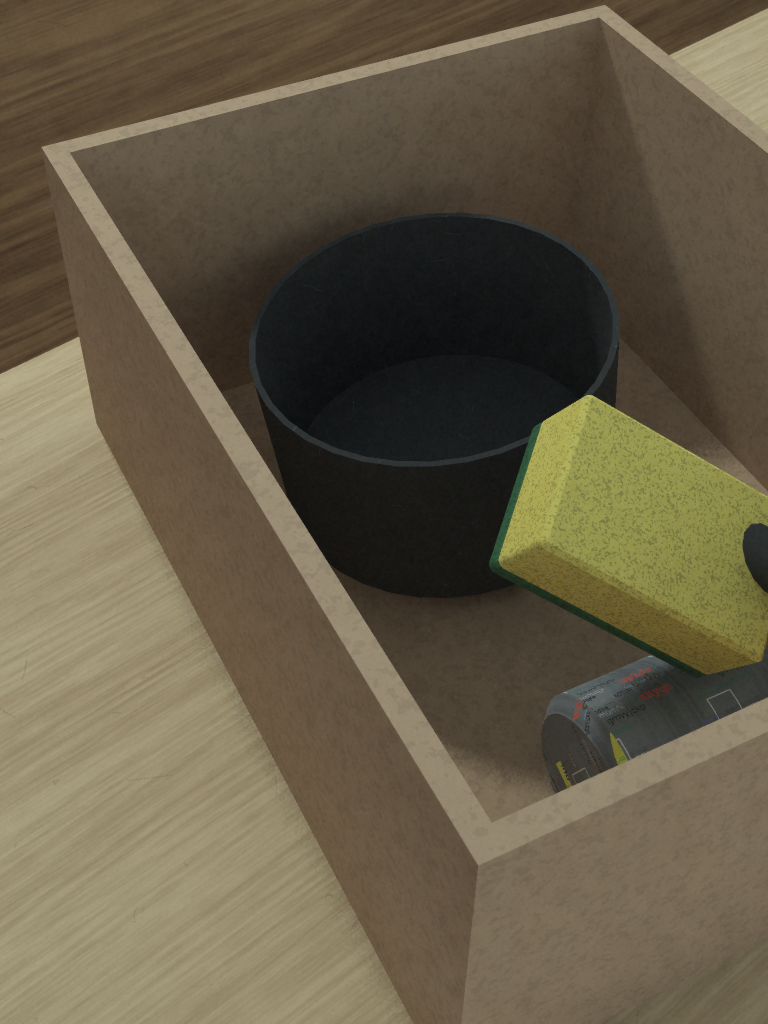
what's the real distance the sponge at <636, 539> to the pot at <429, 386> They're about 27 cm apart.
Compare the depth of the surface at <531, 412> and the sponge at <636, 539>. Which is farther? The farther one is the surface at <531, 412>.
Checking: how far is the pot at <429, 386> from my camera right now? Looks like 75 cm.
